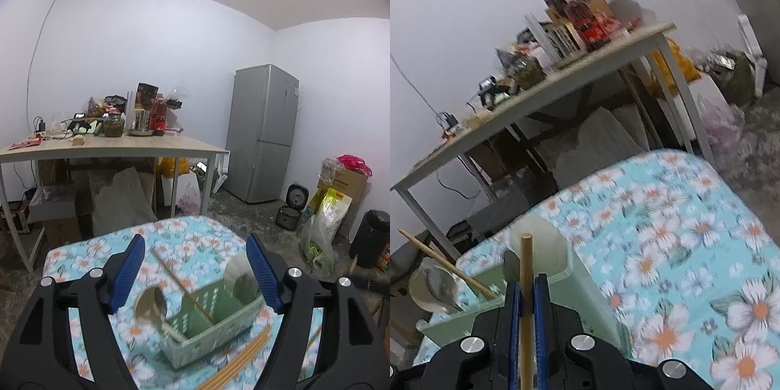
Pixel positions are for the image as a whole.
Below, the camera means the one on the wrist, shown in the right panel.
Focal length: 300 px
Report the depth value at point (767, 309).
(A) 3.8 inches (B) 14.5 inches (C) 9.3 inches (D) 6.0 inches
(C)
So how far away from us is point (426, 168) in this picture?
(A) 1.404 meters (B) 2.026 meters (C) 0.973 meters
(C)
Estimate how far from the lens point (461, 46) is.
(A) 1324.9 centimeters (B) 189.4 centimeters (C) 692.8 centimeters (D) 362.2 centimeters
(B)
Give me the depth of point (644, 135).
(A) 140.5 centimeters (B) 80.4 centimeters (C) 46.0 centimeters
(A)
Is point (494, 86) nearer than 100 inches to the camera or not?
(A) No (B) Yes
(B)
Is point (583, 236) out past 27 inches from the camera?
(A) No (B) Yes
(A)
